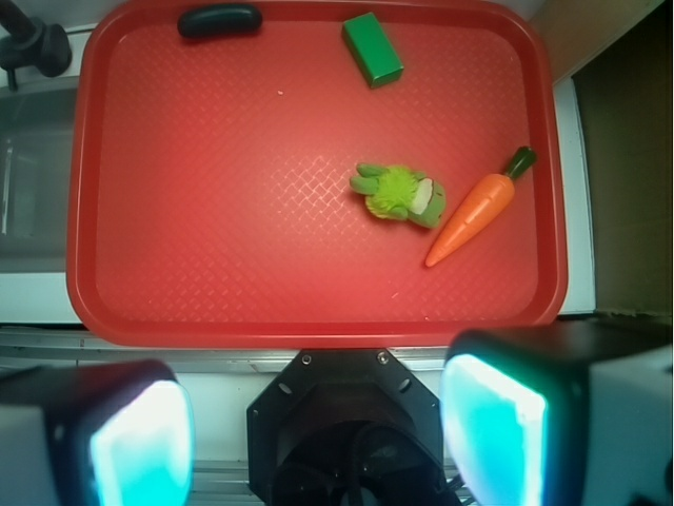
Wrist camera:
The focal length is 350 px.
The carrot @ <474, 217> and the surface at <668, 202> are 0.14 m apart.
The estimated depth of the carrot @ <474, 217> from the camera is 0.27 m.
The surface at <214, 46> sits 0.30 m from the camera.
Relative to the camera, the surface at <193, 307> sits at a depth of 0.28 m.
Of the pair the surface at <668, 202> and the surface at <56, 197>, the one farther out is the surface at <56, 197>.
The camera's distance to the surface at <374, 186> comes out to 0.26 m.
